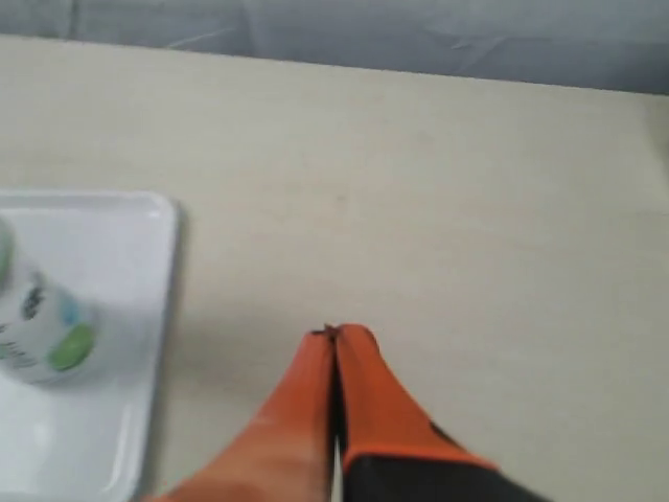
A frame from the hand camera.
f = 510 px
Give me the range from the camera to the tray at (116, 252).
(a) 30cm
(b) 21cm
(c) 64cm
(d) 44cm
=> d
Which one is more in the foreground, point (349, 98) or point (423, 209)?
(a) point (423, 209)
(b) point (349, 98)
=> a
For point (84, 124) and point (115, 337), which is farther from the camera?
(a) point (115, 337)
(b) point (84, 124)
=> b
